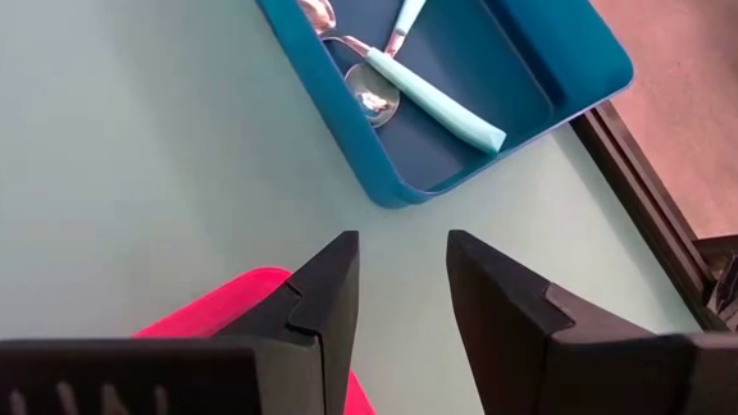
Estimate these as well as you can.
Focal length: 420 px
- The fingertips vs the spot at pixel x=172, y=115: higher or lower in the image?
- In the image, the fingertips appear lower than the spot at pixel x=172, y=115.
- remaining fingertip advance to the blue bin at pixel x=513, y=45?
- It's 25.4 cm.
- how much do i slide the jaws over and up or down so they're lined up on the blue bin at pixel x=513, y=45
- The move is 10.0 cm right and 4.6 cm up.
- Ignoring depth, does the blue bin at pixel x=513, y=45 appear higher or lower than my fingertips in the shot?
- In the shot, the blue bin at pixel x=513, y=45 appears higher than the fingertips.
